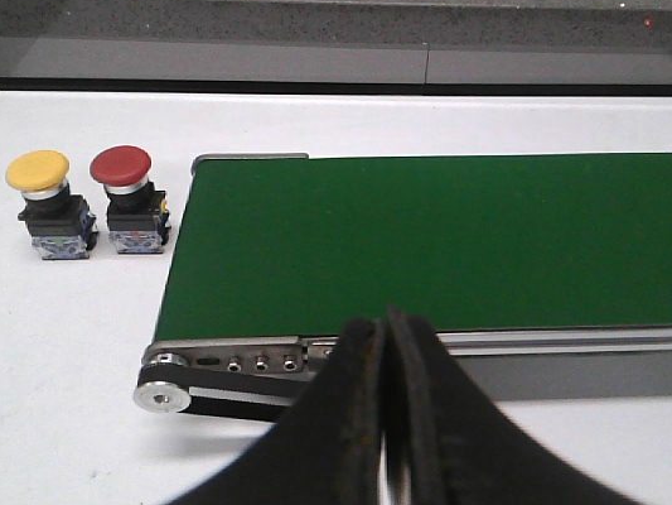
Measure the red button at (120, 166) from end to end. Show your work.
Actual span ≈ 3.8 cm
Edge pixels: (91, 166), (150, 166)
Apparent span = 150 - 91 = 59 px
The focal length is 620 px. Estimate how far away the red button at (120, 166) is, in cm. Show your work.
Distance = focal length * actual span / apparent span = 620 * 3.8 / 59 = 39.9 cm
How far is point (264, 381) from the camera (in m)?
0.318
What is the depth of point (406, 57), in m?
0.594
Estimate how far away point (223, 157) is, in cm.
43.0
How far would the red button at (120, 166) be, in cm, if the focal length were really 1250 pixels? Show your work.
Distance = focal length * actual span / apparent span = 1250 * 3.8 / 59 = 80.5 cm
